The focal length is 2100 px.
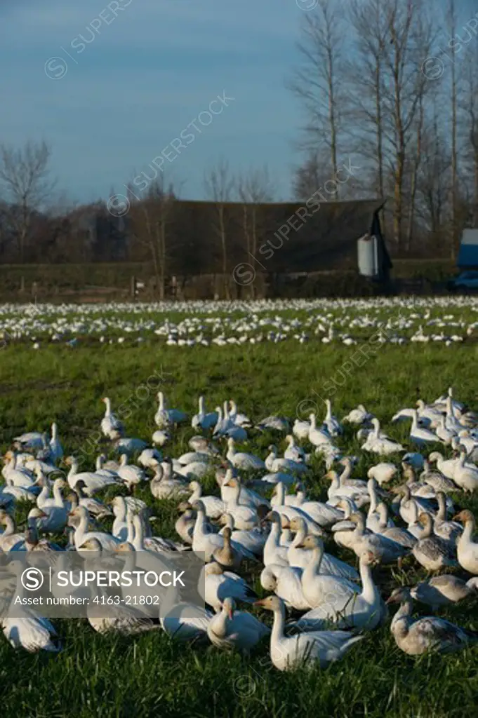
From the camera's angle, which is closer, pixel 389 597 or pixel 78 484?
pixel 389 597

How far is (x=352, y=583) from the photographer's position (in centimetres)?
1173

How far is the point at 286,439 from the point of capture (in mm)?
22062

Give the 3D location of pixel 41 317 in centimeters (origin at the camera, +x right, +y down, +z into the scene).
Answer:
(-602, -127, 6397)

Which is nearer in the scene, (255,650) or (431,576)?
(255,650)

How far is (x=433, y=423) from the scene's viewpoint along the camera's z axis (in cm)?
2298

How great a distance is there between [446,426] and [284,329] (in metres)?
25.5

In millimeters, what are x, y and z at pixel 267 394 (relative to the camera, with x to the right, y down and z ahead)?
(405, 499, 29531)

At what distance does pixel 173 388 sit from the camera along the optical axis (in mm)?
30594

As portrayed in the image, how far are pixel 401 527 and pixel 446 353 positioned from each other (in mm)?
21917

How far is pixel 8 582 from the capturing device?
12922 mm

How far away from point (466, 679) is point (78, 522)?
5757 millimetres

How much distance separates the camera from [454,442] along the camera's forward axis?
20.6 m

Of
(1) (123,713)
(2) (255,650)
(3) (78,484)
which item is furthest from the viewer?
(3) (78,484)

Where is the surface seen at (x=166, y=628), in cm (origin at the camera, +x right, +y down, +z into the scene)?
(-38, 141, 1099)

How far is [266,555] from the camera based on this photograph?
13.6 meters

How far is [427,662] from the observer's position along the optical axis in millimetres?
9992

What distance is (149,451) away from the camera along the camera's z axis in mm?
20625

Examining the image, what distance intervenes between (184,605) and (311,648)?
1452mm

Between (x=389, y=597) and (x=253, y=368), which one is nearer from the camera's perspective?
(x=389, y=597)

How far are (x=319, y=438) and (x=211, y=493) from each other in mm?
3796

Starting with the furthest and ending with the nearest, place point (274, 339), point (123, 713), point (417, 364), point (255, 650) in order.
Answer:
point (274, 339), point (417, 364), point (255, 650), point (123, 713)

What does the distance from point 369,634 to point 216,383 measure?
2140 cm
